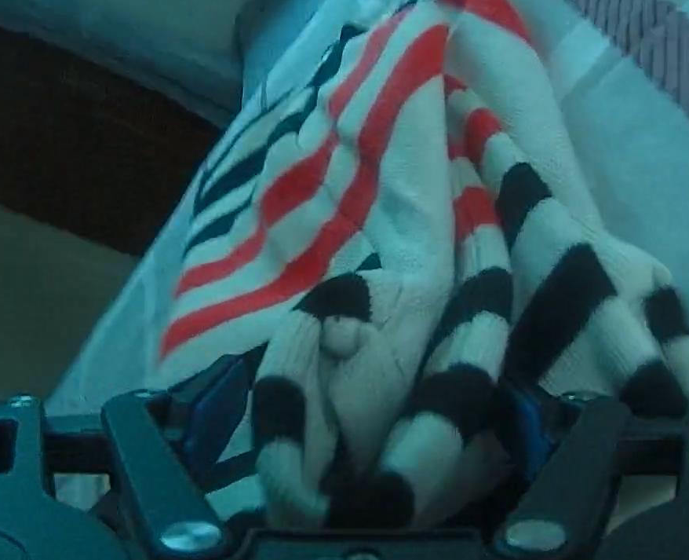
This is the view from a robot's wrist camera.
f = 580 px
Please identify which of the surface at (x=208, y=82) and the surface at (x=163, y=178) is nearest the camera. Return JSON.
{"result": "surface at (x=208, y=82)"}
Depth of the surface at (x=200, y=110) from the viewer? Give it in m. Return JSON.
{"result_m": 1.79}
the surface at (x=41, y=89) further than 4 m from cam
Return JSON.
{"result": false}
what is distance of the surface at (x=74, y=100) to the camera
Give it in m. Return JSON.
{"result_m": 1.84}
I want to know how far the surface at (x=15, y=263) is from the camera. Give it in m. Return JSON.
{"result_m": 2.06}
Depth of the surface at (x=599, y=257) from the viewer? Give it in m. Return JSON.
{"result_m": 0.12}
